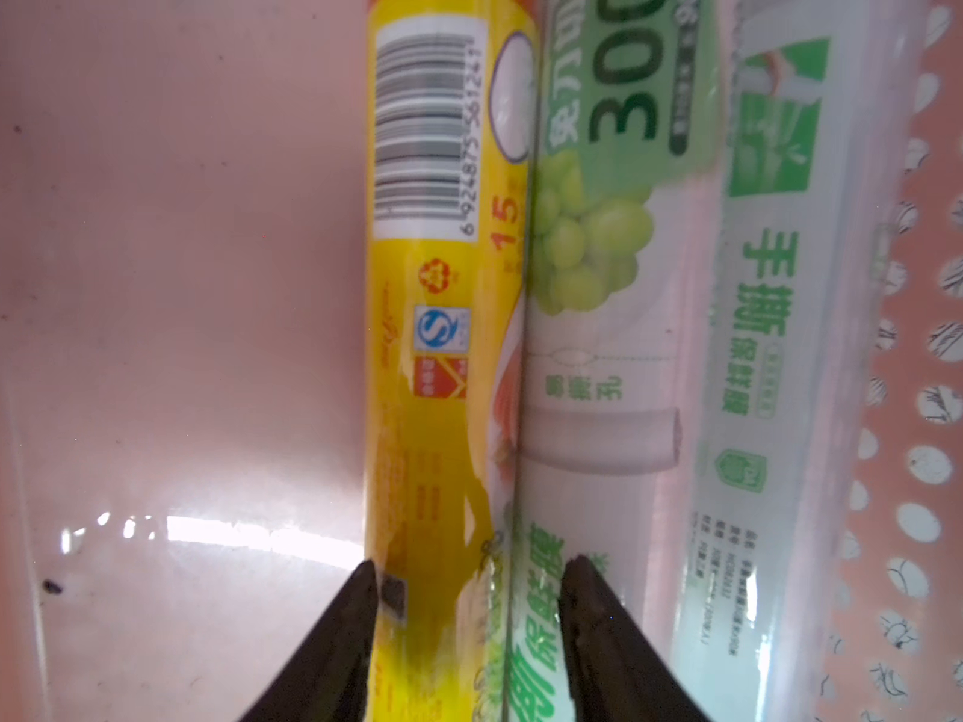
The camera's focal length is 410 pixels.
Relative to my fingers, the outermost silvery roll at pixel column 827, row 73 is on my right.
Only counting the approach direction, the outermost silvery roll at pixel column 827, row 73 is forward of the fingertip plane by 5 cm.
